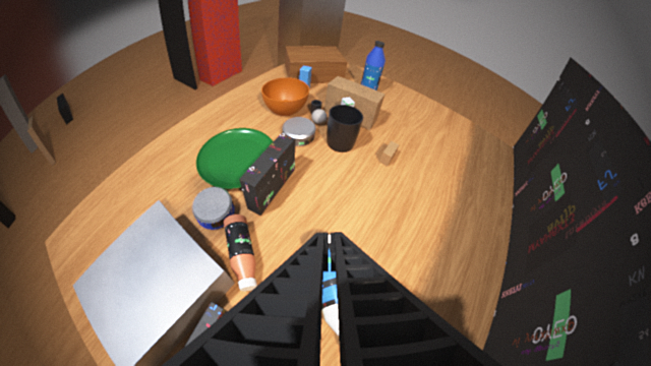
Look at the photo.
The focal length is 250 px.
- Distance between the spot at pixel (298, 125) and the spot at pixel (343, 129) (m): 0.13
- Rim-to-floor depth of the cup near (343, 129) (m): 0.09
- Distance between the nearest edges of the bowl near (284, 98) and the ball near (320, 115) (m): 0.04
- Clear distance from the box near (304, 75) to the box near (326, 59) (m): 0.01
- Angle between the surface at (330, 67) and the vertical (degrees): 0
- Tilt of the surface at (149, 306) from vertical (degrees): 90
